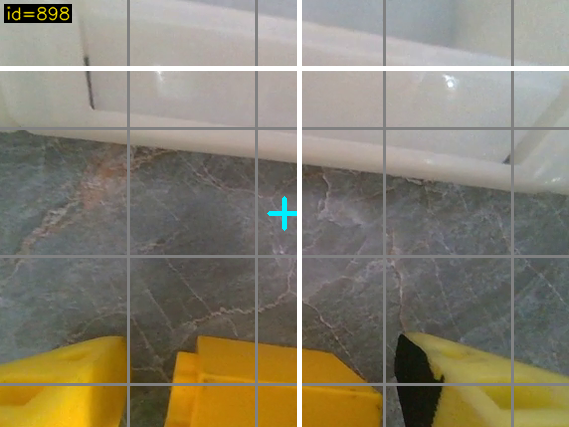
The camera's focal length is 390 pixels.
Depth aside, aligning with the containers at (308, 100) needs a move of 0.9 centimetres right and 5.8 centimetres up.
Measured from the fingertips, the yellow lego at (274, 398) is 1.6 centimetres away.
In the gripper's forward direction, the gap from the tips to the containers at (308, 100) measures 0.7 centimetres.
